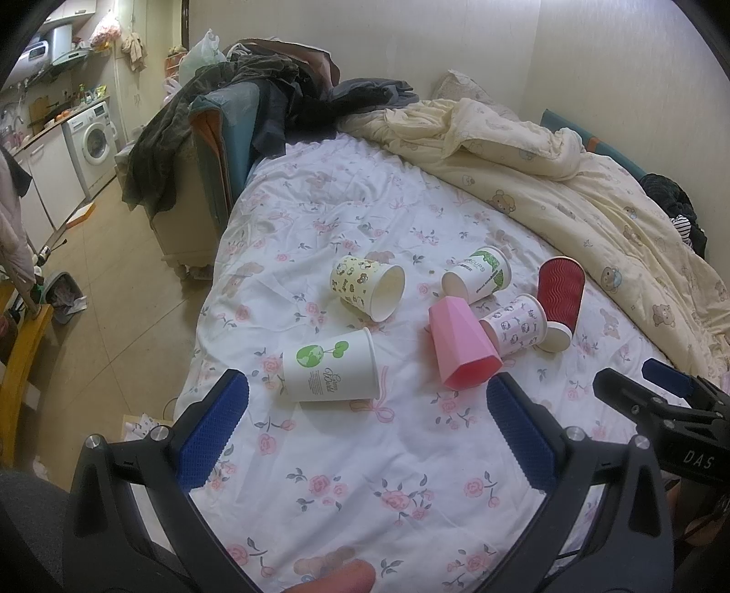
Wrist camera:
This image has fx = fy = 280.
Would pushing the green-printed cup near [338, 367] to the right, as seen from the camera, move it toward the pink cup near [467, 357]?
yes

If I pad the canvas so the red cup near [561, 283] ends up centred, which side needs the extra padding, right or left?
right

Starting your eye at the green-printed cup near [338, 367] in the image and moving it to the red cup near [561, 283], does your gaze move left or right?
right

